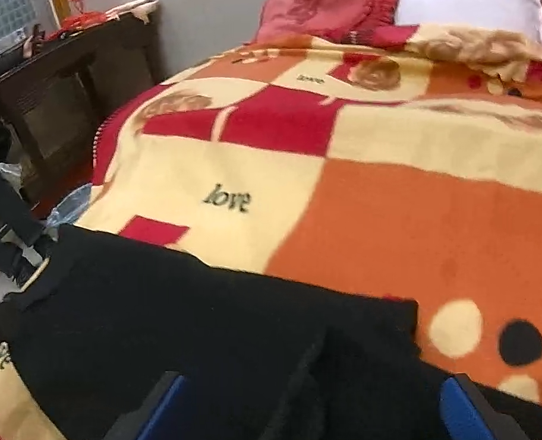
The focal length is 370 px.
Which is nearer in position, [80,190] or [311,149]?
[311,149]

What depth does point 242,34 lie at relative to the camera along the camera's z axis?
144.5 centimetres

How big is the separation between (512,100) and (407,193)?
380mm

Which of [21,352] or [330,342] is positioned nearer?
[330,342]

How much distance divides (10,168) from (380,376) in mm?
1695

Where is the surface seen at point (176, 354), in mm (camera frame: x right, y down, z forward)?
(-50, 68, 176)

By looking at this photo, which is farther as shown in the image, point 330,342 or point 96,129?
point 96,129

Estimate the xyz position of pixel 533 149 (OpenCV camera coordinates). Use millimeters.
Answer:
(184, -58, 210)

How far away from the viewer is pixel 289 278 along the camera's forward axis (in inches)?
8.82

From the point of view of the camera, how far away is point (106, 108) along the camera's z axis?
2.22 metres

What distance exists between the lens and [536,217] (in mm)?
195

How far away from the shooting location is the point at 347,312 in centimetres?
16.6

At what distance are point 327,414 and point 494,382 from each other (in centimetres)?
8.6

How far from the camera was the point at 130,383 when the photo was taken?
6.68 inches

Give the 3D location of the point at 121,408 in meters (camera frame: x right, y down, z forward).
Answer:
(-0.080, 0.093, 0.159)

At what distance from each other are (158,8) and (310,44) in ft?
4.19

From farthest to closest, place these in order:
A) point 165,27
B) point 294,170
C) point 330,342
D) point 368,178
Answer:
point 165,27 → point 294,170 → point 368,178 → point 330,342

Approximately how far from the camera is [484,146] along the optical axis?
22.9 cm

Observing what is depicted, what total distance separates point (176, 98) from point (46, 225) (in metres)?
0.96

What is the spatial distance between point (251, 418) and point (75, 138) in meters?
2.53

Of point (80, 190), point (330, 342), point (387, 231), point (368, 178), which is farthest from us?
point (80, 190)

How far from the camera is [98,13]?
4.869 ft

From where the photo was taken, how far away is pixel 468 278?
0.19m
